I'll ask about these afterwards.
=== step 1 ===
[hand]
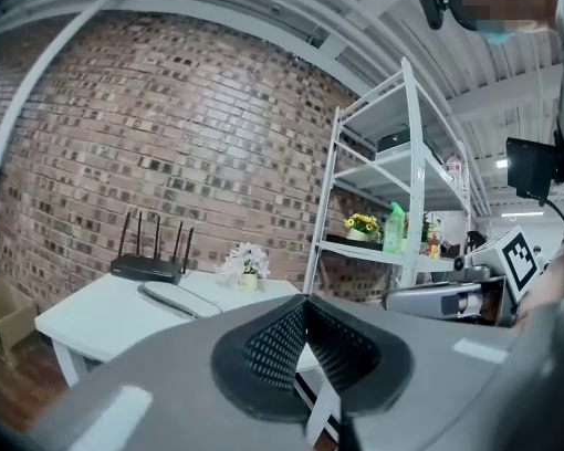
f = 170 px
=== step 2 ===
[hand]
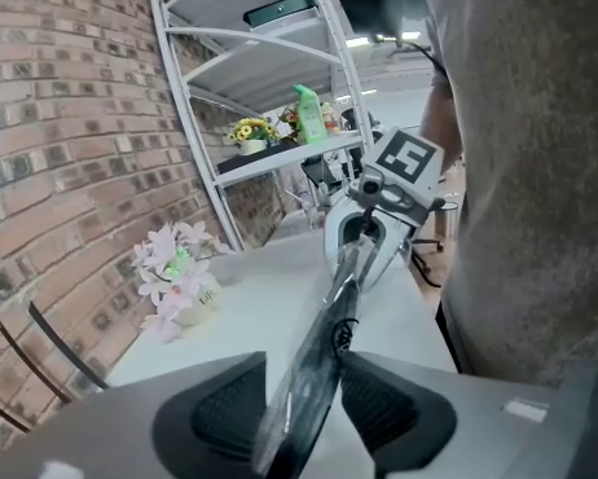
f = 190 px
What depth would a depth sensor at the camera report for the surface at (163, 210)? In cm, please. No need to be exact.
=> 53
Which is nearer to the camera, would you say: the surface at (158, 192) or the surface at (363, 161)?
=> surface at (363, 161)
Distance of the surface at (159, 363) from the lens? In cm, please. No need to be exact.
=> 27
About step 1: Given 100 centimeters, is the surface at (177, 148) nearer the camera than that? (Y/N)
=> Y
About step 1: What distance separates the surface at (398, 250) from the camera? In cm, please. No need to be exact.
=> 60
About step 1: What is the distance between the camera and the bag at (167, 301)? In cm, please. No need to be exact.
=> 40
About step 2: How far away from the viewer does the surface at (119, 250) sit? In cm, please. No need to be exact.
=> 37
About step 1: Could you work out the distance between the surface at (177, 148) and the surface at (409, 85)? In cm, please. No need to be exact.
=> 116
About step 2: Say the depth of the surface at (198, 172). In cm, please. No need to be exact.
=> 71
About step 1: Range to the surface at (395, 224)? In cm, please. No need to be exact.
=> 62
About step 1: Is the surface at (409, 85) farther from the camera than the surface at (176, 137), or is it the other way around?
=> surface at (176, 137)
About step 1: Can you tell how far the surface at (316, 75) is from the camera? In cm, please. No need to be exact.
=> 99
